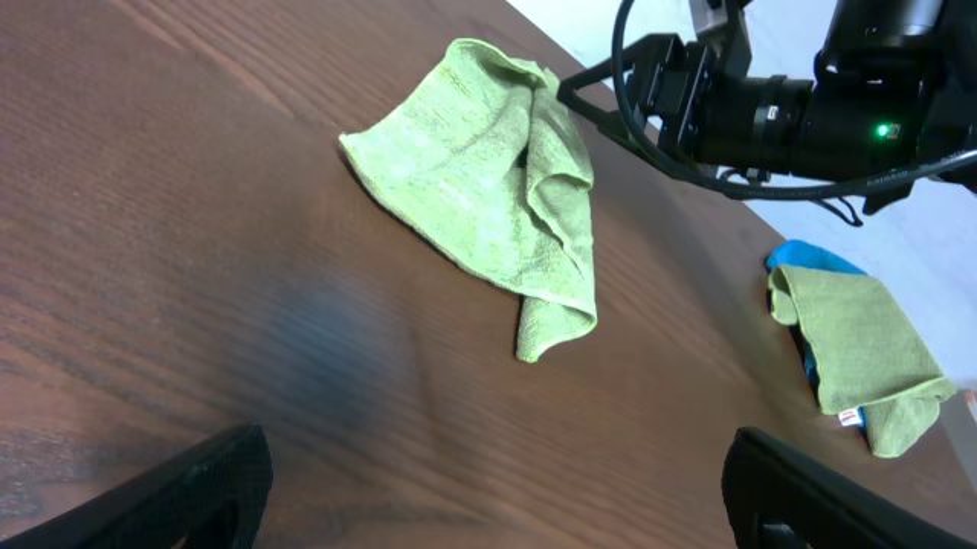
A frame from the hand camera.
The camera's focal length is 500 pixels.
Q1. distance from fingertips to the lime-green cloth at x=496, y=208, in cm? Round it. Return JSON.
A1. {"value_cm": 27}

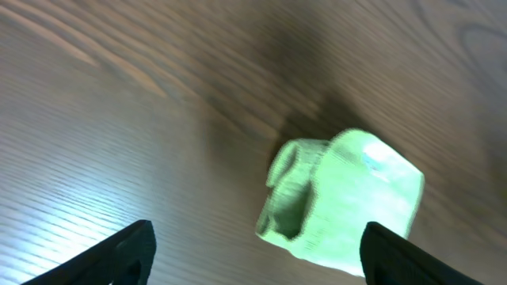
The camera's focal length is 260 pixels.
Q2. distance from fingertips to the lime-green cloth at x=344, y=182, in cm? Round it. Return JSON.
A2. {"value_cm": 16}

